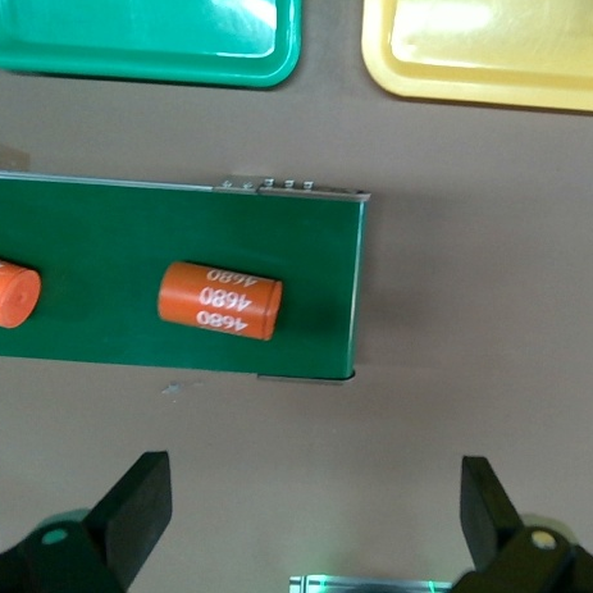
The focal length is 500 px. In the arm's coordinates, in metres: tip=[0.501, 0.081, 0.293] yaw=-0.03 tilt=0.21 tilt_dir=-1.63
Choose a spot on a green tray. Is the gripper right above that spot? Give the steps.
Green tray: pixel (100, 240)
Going straight down, the gripper lands at: (338, 267)
Offset right in the picture ~ -0.180 m
Offset up in the picture ~ 0.024 m
Picture right, in the arm's axes = (cos(yaw), sin(yaw)) = (cos(-0.03), sin(-0.03)) = (1.000, -0.030)
Picture up, in the arm's axes = (-sin(yaw), cos(yaw)) = (0.030, 1.000)
Move = offset right * picture right + offset up * picture up = -0.180 * (1.000, -0.030) + 0.024 * (0.030, 1.000) = (-0.179, 0.029) m
Goal = tip + move = (0.501, 0.081) + (-0.179, 0.029) = (0.322, 0.110) m
Distance to move = sqrt((-0.179)**2 + 0.029**2) = 0.181 m
Lined up (within 0.02 m)? 0.181 >= 0.02, so no
